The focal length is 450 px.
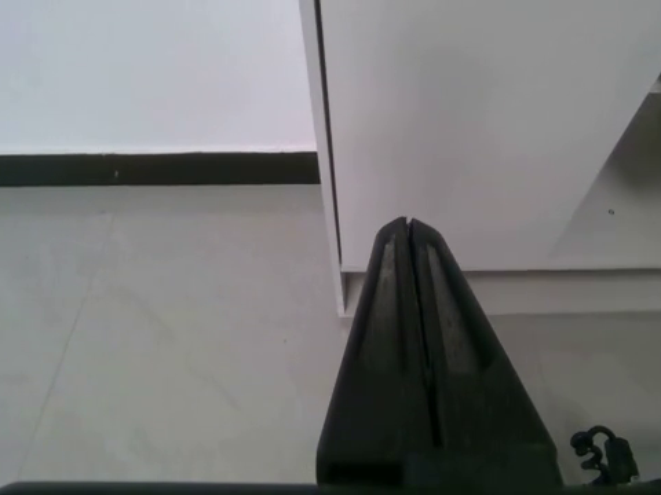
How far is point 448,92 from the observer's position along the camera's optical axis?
0.289 metres

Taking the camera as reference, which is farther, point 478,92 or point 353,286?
point 353,286

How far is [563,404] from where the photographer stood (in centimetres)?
49.6

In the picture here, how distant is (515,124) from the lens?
308mm

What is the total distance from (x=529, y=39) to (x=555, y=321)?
0.408m

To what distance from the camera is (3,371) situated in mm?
556

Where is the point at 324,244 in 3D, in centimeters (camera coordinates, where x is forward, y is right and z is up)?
(63.2, -0.9, 0.5)

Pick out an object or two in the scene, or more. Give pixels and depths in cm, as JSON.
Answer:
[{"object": "floor", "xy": [139, 343], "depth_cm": 56.6}]

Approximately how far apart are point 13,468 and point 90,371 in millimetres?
114

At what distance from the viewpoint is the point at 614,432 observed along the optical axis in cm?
47.5

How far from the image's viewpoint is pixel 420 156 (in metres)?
0.335

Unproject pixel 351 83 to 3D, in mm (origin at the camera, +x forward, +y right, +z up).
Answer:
(285, 13, 105)

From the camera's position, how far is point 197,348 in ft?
1.833

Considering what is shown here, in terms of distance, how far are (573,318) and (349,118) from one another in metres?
0.431

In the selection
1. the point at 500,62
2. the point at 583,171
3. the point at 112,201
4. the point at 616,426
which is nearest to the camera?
the point at 500,62

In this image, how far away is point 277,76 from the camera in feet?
1.812

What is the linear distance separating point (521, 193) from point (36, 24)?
54.3 cm

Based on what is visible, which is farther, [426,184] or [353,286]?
[353,286]
